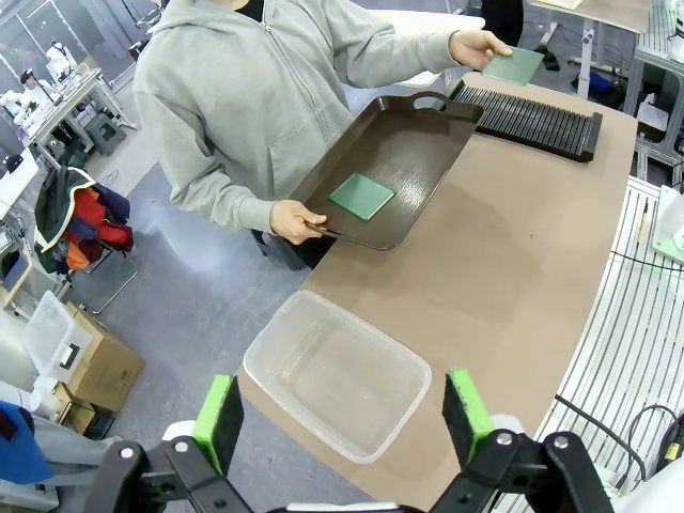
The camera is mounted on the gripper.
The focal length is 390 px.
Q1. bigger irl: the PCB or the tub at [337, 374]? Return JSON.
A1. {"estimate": "tub"}

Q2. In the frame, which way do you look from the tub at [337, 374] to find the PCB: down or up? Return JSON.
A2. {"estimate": "up"}

